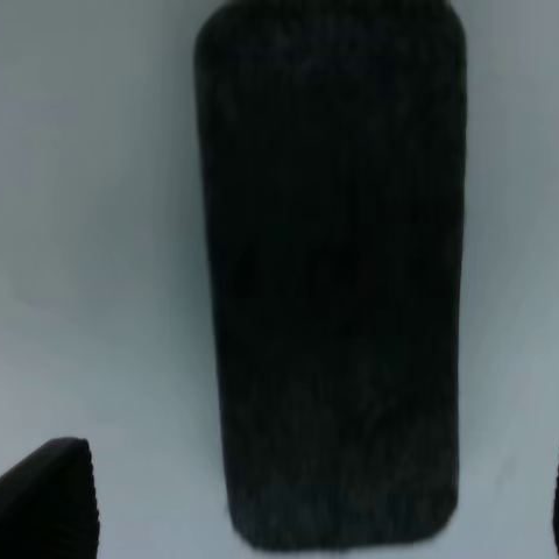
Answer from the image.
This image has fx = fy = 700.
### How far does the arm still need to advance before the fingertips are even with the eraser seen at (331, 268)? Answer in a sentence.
Looking down the gripper's axis, the fingertips are behind the eraser seen at (331, 268) by 1.2 inches.

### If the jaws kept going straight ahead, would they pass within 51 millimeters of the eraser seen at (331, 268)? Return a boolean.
true

